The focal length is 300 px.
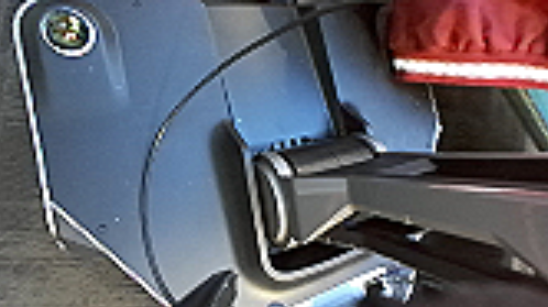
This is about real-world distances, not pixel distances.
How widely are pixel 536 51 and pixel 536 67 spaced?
0.024 m

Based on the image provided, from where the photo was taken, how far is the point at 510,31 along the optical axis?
0.416m

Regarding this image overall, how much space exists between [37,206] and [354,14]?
0.667 metres

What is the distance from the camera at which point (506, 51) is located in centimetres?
42.7

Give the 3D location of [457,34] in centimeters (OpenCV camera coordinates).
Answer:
(25.8, -16.7, 42.3)

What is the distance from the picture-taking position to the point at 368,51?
1.593 feet

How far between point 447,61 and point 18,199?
785 millimetres

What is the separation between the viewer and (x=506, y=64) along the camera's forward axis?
436 mm

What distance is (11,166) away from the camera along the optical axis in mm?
542

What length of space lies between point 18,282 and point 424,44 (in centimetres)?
82.8

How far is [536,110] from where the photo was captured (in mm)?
524

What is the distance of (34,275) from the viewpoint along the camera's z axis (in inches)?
21.91

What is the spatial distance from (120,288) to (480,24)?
0.797 metres

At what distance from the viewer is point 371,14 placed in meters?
0.486

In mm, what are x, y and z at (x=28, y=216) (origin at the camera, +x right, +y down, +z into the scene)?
(-470, 120, 552)

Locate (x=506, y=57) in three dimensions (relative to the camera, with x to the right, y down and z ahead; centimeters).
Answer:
(33.5, -13.8, 43.2)

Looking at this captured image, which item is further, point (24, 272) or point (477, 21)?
point (24, 272)

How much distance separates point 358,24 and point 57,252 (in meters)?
0.693

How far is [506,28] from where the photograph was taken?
0.415 m
